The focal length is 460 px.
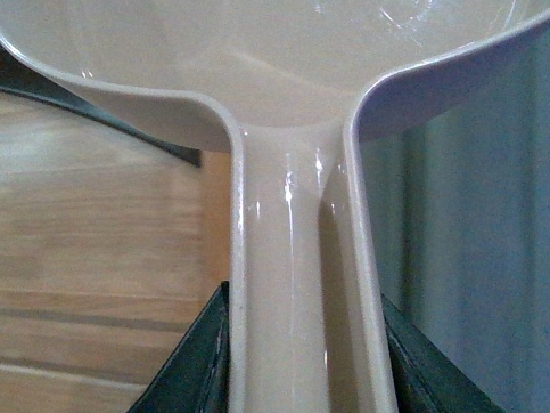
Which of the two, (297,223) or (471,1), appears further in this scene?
(471,1)

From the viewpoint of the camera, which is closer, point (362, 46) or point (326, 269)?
point (326, 269)

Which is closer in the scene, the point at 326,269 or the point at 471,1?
the point at 326,269

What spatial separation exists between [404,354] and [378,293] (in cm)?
1.1

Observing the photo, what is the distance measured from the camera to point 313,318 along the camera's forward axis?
91 mm

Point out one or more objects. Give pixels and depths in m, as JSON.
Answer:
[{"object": "dustpan", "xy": [269, 25], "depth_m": 0.185}]

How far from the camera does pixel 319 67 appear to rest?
0.578 feet

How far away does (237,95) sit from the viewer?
0.175m

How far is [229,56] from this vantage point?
185 mm

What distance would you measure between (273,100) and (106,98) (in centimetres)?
7.4

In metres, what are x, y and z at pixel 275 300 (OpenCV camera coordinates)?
(0.000, 0.018, 0.090)

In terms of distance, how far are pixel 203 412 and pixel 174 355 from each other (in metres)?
0.012

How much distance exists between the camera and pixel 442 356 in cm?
7.7

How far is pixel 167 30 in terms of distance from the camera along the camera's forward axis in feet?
0.629

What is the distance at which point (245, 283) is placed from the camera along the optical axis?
0.087 meters

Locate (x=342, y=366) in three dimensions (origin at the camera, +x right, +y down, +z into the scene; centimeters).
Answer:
(1.2, 3.0, 8.4)

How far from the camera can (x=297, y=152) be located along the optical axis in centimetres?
10.9
